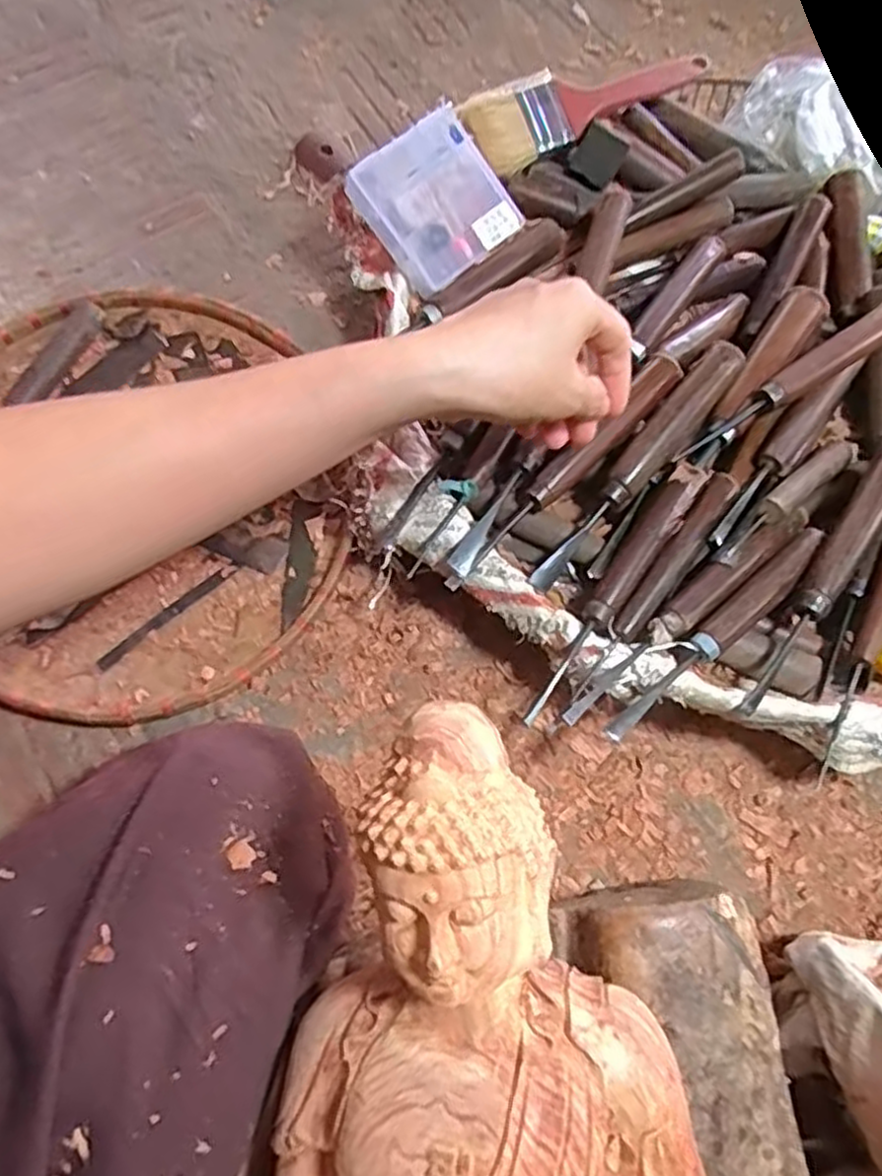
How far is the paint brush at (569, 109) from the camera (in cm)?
50.9
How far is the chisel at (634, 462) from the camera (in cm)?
41.3
